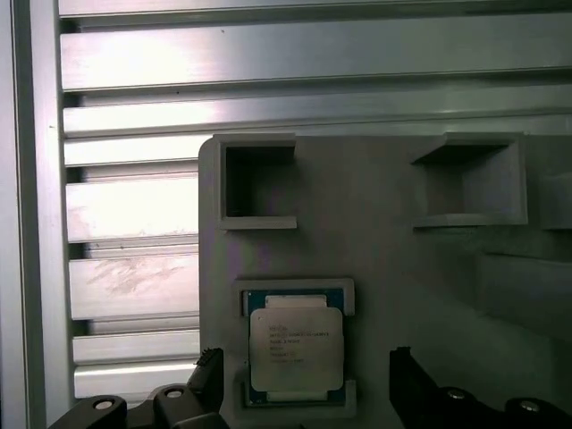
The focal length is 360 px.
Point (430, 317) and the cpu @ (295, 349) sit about 72 mm from each other.
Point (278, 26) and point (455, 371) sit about 202 mm from each other.
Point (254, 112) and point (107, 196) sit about 88 mm from each other.
